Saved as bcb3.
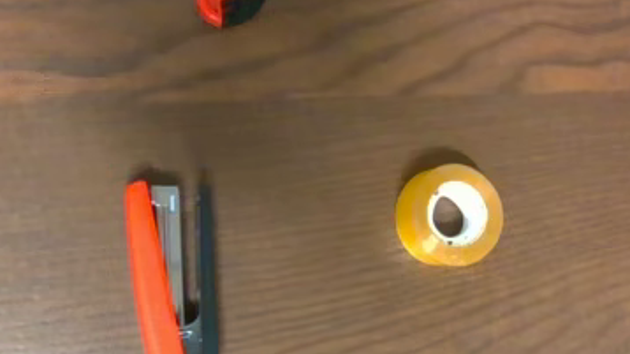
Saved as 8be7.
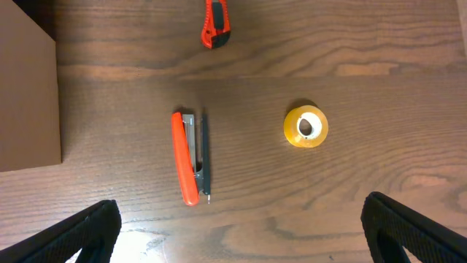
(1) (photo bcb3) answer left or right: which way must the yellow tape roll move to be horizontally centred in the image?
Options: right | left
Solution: left
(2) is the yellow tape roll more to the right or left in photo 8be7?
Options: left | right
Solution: right
